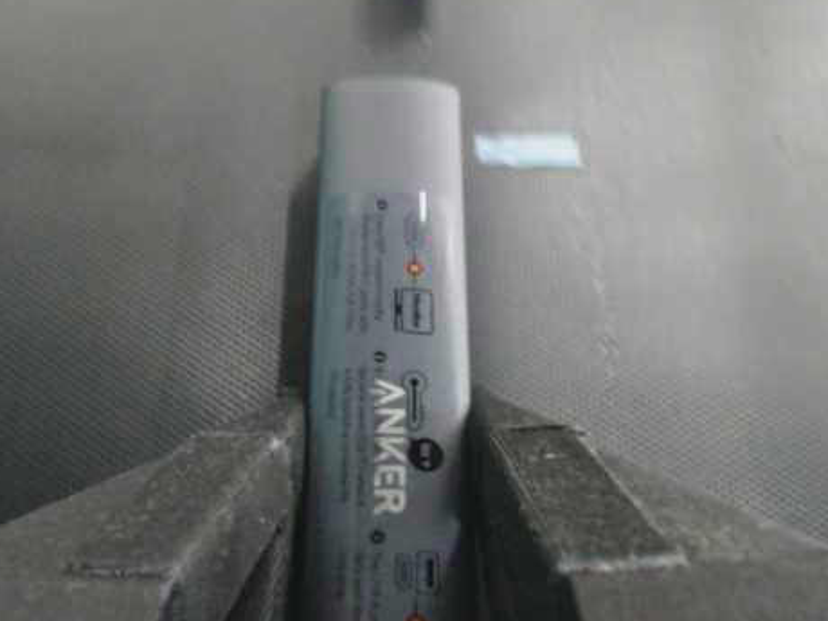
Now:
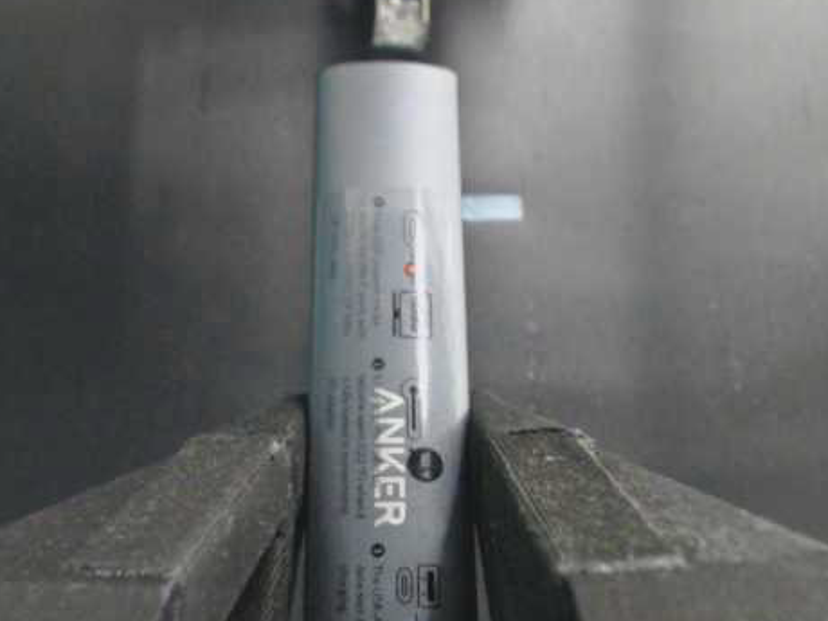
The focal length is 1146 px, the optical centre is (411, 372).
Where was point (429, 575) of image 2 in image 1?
moved
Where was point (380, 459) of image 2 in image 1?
moved
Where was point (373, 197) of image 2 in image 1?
moved
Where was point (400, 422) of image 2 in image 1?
moved
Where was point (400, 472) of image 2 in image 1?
moved
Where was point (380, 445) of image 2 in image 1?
moved
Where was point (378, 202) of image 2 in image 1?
moved
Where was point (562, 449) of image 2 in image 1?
on the gripper
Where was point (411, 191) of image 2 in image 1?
moved
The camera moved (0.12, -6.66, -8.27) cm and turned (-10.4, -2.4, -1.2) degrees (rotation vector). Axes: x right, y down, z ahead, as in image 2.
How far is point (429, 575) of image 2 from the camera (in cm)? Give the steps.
In image 1: it moved, so can't triangulate
Depth by eye ≈ 14.2 cm
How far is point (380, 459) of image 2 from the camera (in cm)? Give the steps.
In image 1: it moved, so can't triangulate
Depth by eye ≈ 14.5 cm
